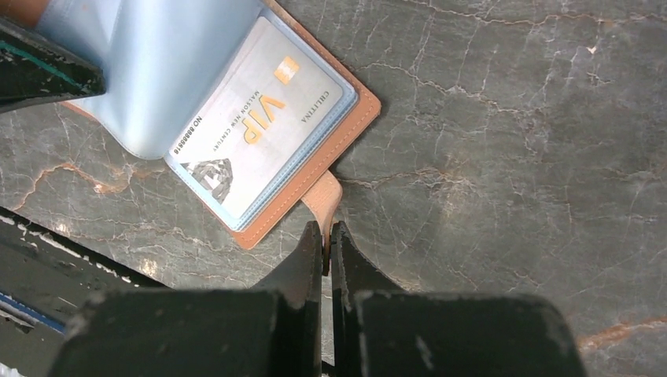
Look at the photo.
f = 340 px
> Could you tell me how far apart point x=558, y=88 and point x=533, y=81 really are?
1.0 cm.
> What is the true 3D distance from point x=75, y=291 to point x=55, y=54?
16.7 cm.
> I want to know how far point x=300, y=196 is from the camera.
17.1 cm.
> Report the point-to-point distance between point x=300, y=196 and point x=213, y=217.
5.8 cm.
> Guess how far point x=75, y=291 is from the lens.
22.9 cm.
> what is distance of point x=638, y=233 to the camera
14.7 cm.
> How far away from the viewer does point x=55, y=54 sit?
13.7 cm.
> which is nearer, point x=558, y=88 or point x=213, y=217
Point x=558, y=88.
